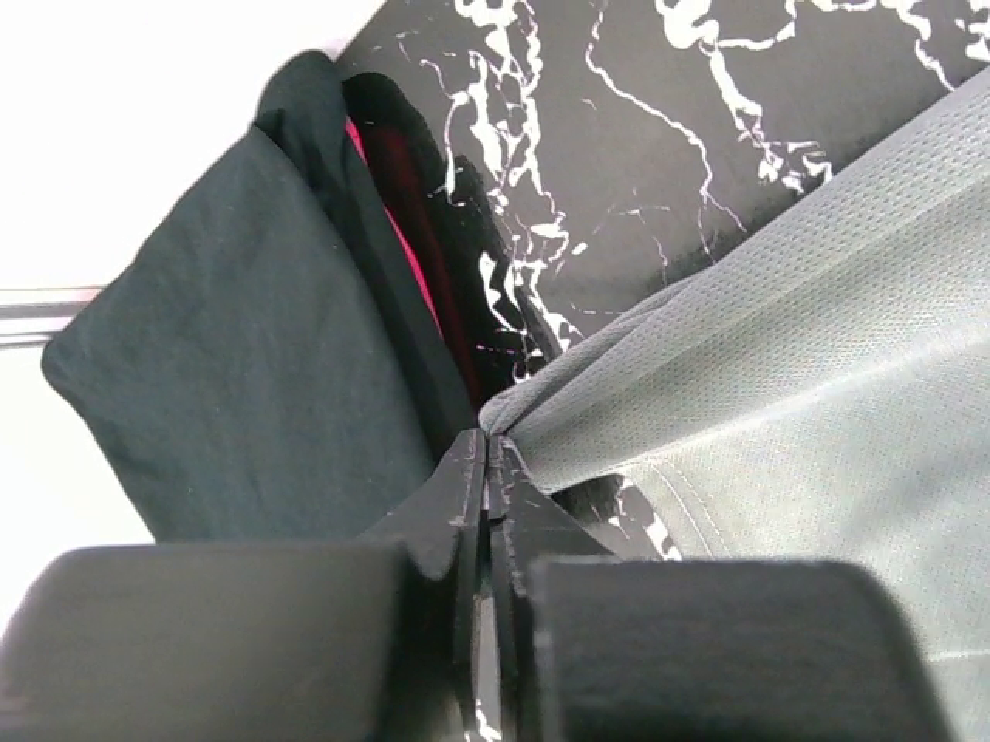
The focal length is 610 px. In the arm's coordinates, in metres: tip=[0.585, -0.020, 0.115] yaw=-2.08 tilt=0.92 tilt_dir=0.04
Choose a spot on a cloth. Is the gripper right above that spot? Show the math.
Cloth: at (792, 401)
Where the gripper would land: (635, 404)
Error right in the image ≈ 0.056 m
Error up in the image ≈ 0.010 m
Image right, in the arm's axes = (cos(yaw), sin(yaw)) = (cos(-2.08), sin(-2.08)) = (-0.487, -0.873)
Image up, in the arm's axes = (-sin(yaw), cos(yaw)) = (0.873, -0.487)
Move = error right × image right + error up × image up = 0.056 × (-0.487, -0.873) + 0.010 × (0.873, -0.487) = (-0.019, -0.054) m
New position = tip + move = (0.585, -0.020) + (-0.019, -0.054) = (0.566, -0.074) m
Distance to move = √((-0.019)² + (-0.054)²) = 0.057 m
Lined up (within 0.02 m)? 0.057 ≥ 0.02, so no
